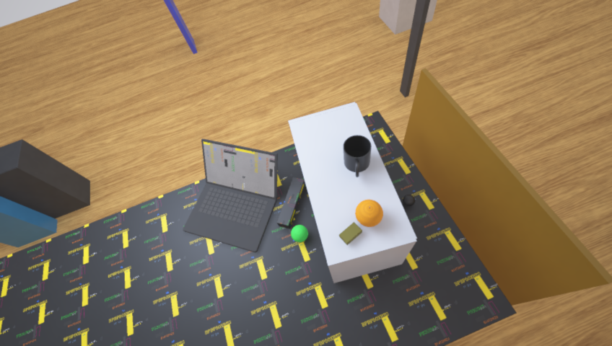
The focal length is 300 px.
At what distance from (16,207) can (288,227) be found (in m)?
2.118

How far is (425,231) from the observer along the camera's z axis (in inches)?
41.37

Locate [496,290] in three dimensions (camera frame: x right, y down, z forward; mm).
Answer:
(594, 367, 931)

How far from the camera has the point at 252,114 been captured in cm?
259.8

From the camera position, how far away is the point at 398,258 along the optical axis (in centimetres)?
91.0

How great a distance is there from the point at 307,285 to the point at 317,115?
0.581m

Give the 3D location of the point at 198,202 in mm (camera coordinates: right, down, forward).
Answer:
(-440, 119, 1220)

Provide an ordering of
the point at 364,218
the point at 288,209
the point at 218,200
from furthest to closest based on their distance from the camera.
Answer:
the point at 218,200 → the point at 288,209 → the point at 364,218

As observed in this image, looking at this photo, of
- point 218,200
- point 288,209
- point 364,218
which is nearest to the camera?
point 364,218

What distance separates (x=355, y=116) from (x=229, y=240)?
2.115 feet

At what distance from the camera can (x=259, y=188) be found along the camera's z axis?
3.867 ft

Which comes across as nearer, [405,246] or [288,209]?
[405,246]

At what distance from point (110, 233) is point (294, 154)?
0.815 m

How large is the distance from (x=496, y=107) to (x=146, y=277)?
2.526 m

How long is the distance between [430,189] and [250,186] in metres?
0.690

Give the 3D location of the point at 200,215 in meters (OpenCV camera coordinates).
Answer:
(-0.420, 0.171, 1.188)

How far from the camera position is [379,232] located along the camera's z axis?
0.799m

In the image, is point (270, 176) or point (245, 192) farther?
point (245, 192)

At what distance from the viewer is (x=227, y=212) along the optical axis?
3.866 feet

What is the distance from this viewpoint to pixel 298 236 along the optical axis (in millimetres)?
1047

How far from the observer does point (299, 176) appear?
1.227 meters

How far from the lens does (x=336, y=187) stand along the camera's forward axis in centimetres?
88.1
